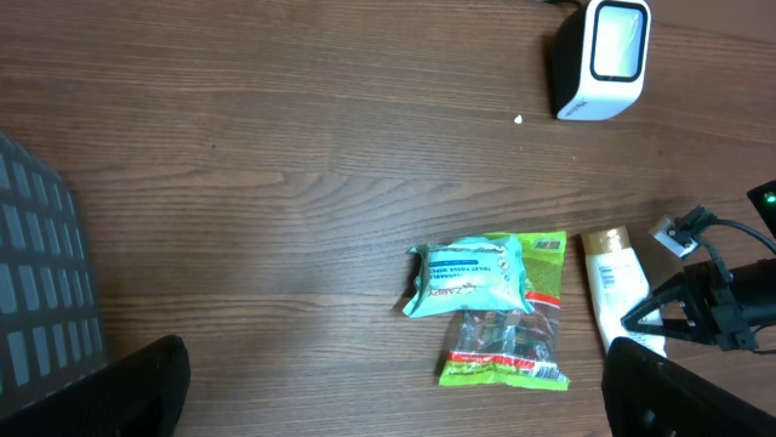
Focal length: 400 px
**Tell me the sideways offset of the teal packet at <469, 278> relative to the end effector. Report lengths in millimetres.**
78 to the right

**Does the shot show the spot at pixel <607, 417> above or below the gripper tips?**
Below.

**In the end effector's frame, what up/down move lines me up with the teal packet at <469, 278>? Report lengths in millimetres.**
150 down

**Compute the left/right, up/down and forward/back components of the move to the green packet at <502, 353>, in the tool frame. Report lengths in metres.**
0.116 to the right / 0.231 down / 0.234 forward

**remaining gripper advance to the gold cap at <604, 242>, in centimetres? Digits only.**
31.8

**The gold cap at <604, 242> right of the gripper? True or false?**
True.

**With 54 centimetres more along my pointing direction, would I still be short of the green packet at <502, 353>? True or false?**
False.

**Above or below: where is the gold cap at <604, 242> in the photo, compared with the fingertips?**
Above.

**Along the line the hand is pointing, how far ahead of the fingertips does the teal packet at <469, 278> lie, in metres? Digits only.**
0.252

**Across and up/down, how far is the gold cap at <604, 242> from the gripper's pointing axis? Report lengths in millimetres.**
243 to the right / 146 down

